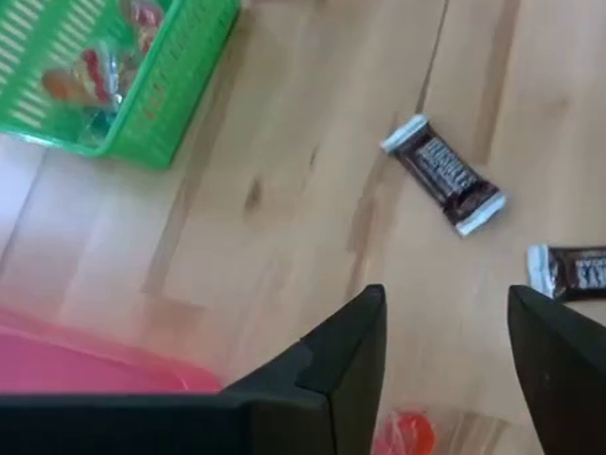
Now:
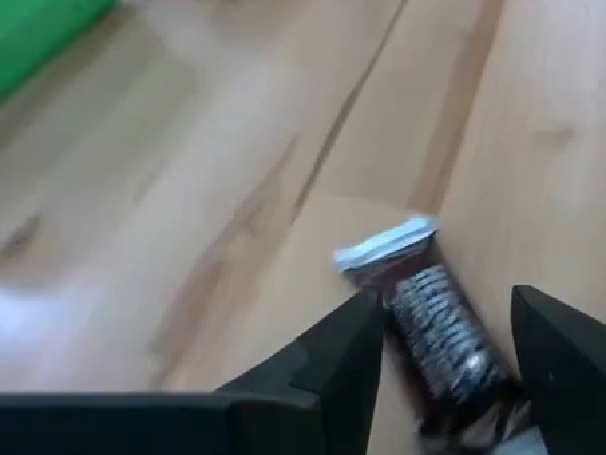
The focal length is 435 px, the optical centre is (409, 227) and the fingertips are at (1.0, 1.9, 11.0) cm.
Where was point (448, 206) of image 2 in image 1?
[493, 160]
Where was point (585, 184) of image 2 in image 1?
[573, 139]
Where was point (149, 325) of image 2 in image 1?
[341, 237]
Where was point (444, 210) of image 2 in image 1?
[491, 163]
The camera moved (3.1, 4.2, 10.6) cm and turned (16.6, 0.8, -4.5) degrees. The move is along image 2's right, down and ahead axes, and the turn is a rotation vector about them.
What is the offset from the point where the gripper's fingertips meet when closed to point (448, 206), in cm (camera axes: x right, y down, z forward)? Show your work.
In image 1: (493, 160)
Lens distortion: small
Without the rotation = (493, 160) rotated by (-16.6, -0.8, 4.5) degrees = (487, 293)
Parallax in y = 293 − 206 = 87 px
Pixels from centre = 293 − 227 = 66 px
Depth = (focal length × move down − pixels from centre × move ahead) / parallax = (435 × 4.2 − 66 × 10.6) / 87 = (1827 − 699.6) / 87 = 1127.4 / 87 = 13.0 cm
Right of the camera = (x − centre x) × depth / focal length = (448 − 409) × 13.0 / 435 = 1.2 cm
Down from the camera = (y − centre y) × depth / focal length = (206 − 227) × 13.0 / 435 = -0.6 cm
Offset = (right, down, depth) − fingertips = (1.2, -0.6, 13.0) − (1.0, 1.9, 11.0) = (0.2, -2.5, 2.0) cm
Is that point where the fingertips would close? no
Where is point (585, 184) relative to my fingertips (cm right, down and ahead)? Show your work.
In image 1: (573, 139)
Lens distortion: small
Without the rotation = (573, 139) rotated by (-16.6, -0.8, 4.5) degrees = (566, 279)
Parallax in y = 279 − 184 = 95 px
Pixels from centre = 279 − 227 = 52 px
Depth = (focal length × move down − pixels from centre × move ahead) / parallax = (435 × 4.2 − 52 × 10.6) / 95 = (1827 − 551.2) / 95 = 1275.8 / 95 = 13.4 cm
Right of the camera = (x − centre x) × depth / focal length = (585 − 409) × 13.4 / 435 = 5.4 cm
Down from the camera = (y − centre y) × depth / focal length = (184 − 227) × 13.4 / 435 = -1.3 cm
Offset = (right, down, depth) − fingertips = (5.4, -1.3, 13.4) − (1.0, 1.9, 11.0) = (4.4, -3.2, 2.4) cm
Is that point where the fingertips would close? no
